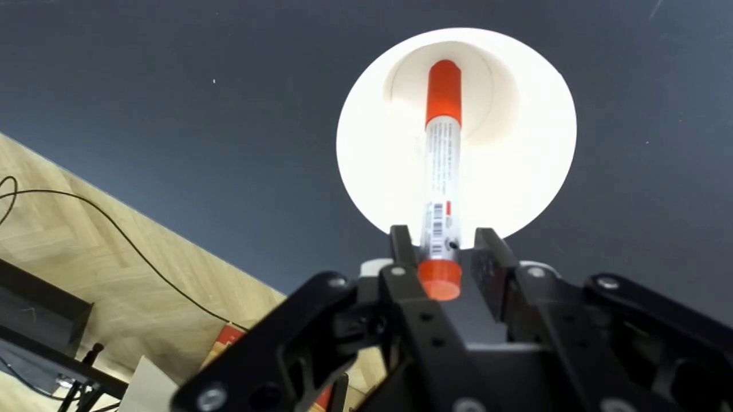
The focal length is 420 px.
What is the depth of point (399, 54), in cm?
15.2
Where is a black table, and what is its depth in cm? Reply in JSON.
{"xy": [172, 114], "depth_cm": 28.6}
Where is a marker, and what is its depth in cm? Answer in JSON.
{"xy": [444, 149], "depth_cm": 19.2}
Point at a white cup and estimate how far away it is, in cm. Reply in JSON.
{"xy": [527, 142], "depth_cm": 18.1}
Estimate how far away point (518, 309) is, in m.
0.122
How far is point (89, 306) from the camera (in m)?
1.460
